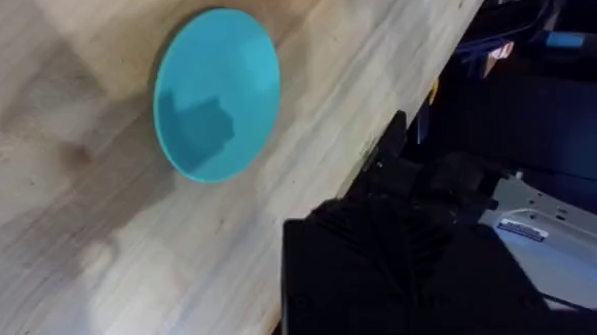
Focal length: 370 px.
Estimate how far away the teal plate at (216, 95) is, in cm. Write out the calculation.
Physical size ≈ 11.2 cm
Edges: (216, 9), (216, 181)
Apparent size = 181 - 9 = 172 px
Depth = focal length * physical size / apparent size = 370 * 11.2 / 172 = 24.1 cm
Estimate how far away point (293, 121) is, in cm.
33.8
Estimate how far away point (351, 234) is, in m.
0.16
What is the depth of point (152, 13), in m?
0.20
